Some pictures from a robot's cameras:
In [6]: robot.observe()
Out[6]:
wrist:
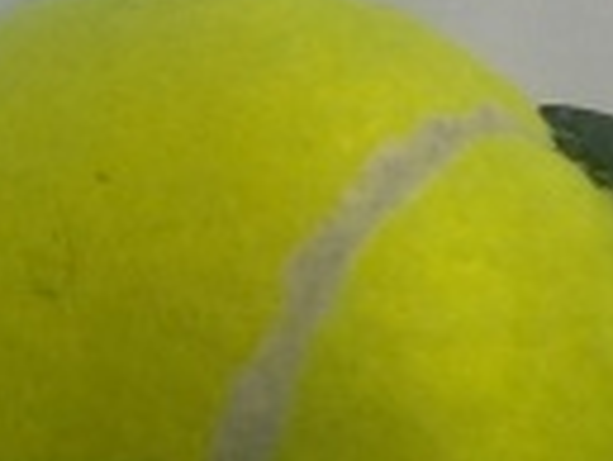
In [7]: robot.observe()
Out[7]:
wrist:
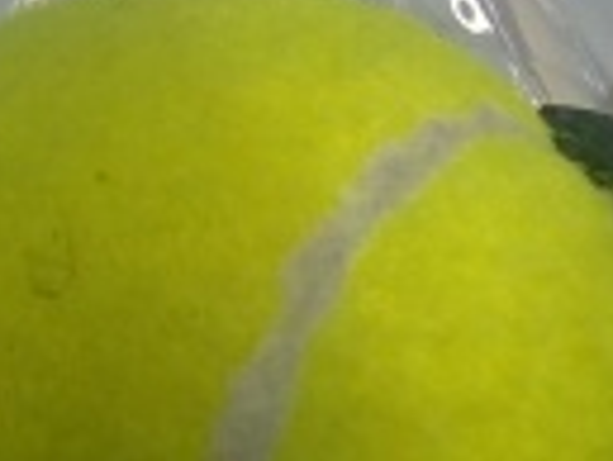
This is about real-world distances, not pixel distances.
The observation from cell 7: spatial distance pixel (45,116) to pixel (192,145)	1 centimeter
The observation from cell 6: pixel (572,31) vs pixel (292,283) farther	pixel (572,31)
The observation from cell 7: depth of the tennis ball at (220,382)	6 centimeters
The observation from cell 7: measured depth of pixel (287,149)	6 centimeters
